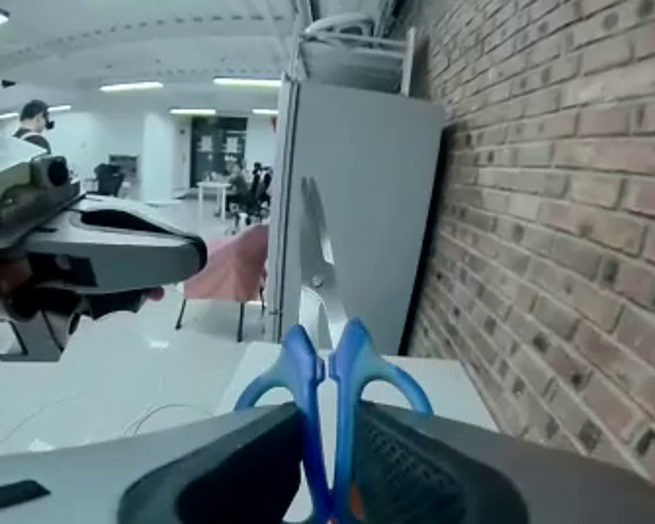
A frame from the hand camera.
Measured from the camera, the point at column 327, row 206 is 987 mm away.
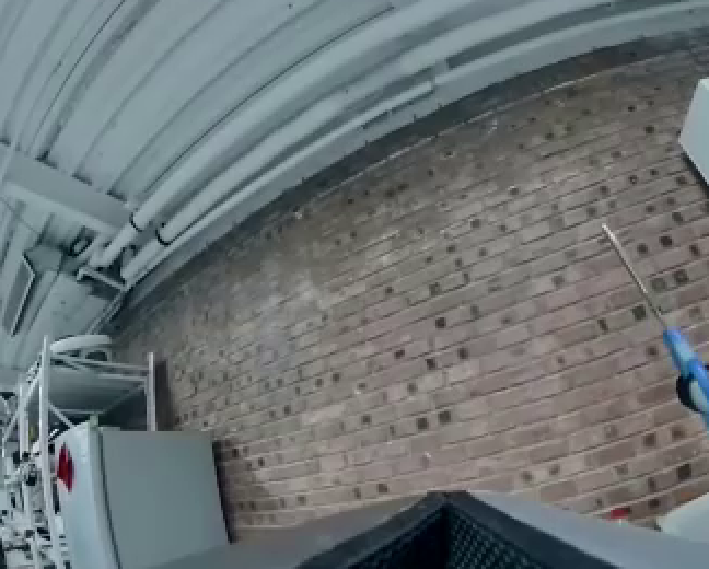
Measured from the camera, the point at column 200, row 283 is 1901 mm away.
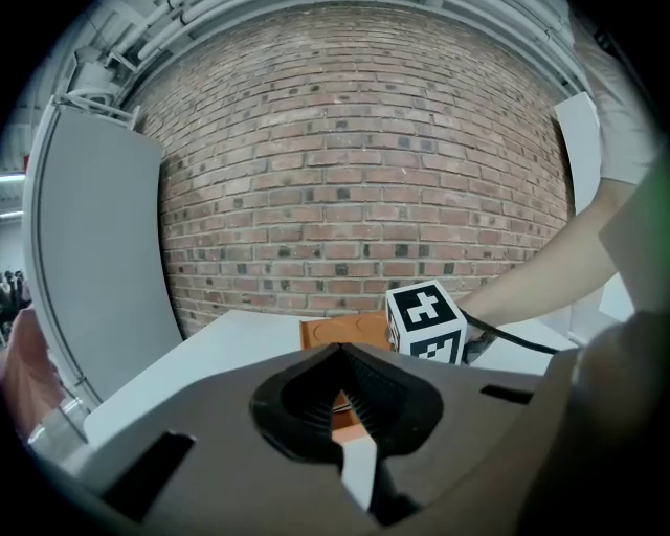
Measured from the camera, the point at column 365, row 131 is 409 mm away.
